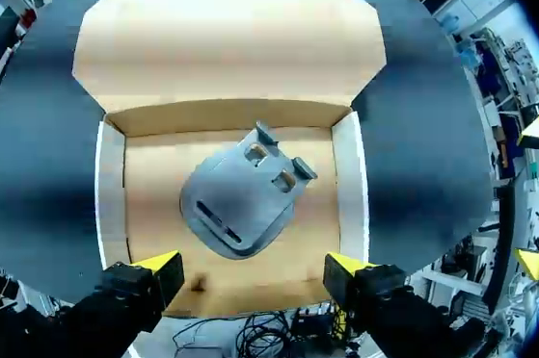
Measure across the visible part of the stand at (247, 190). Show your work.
Actual size ≈ 8.5 cm
Edges: (200, 238), (284, 154)
Size in pixels = sqrt((284 - 200)^2 + (238 - 154)^2) = 119 px
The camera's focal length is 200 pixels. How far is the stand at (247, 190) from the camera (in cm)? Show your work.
Distance from the camera = focal length * actual size / size in pixels = 200 * 8.5 / 119 = 14.3 cm
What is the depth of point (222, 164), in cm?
13.8
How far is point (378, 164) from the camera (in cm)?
17.9
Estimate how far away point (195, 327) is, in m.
0.740
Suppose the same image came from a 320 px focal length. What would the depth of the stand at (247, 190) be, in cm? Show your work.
Distance from the camera = focal length * actual size / size in pixels = 320 * 8.5 / 119 = 22.9 cm
